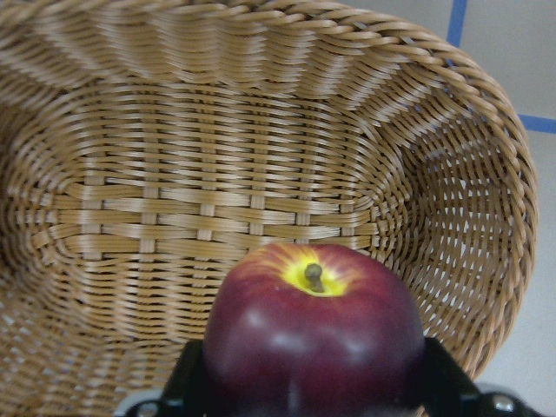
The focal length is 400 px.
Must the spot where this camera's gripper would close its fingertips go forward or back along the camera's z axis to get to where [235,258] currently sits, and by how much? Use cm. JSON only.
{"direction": "forward", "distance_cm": 10.4}

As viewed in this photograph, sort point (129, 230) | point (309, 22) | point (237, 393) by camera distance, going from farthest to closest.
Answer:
point (129, 230)
point (309, 22)
point (237, 393)

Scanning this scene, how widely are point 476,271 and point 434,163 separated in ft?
0.239

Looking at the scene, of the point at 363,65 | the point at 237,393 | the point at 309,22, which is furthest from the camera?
the point at 363,65

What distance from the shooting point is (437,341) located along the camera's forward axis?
0.467ft

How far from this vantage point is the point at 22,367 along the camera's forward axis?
0.739ft

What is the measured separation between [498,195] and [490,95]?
2.33 inches

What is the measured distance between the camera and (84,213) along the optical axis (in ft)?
0.799

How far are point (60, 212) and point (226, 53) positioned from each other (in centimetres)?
13.6

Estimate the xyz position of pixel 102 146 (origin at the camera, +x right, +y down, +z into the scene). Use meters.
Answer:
(-0.105, -0.037, 0.239)

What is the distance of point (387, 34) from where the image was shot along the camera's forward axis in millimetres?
196

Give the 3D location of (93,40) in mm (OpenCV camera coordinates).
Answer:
(-92, -83, 198)

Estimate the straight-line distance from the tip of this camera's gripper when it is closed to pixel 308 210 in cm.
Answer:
12.0

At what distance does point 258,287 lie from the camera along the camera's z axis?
141 mm

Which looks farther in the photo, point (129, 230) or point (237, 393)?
point (129, 230)

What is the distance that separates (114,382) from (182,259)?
82 millimetres

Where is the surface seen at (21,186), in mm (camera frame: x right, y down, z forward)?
(-152, -13, 236)

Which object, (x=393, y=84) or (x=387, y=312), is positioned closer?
(x=387, y=312)

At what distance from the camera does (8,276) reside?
24.6 cm

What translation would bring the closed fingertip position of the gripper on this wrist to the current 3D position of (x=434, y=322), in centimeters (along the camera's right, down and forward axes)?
(9.0, 1.8, 10.7)

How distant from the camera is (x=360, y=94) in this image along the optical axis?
0.808 feet

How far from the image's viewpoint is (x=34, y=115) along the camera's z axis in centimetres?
23.1

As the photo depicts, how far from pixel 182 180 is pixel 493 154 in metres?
0.182

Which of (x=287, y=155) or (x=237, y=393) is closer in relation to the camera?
(x=237, y=393)

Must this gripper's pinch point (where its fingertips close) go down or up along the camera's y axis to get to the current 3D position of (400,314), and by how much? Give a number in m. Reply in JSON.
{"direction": "up", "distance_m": 0.022}

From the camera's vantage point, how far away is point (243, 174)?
25.5 cm

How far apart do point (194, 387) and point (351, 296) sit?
59mm
